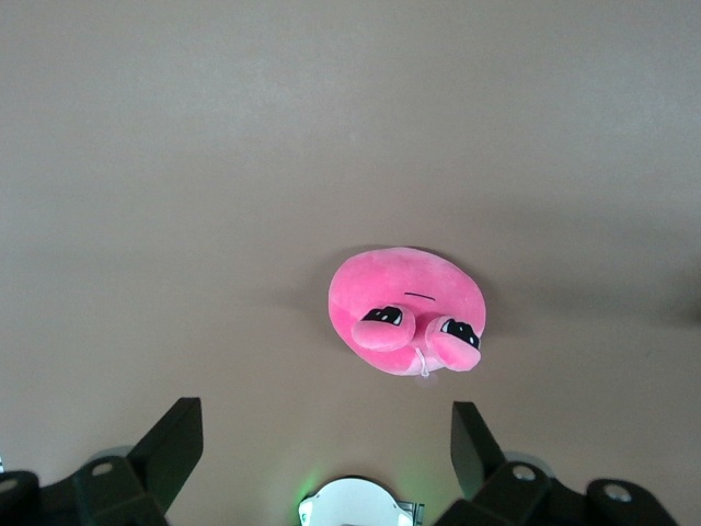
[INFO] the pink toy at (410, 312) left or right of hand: right
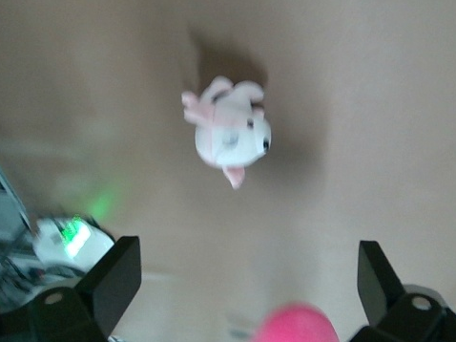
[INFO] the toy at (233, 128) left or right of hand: left
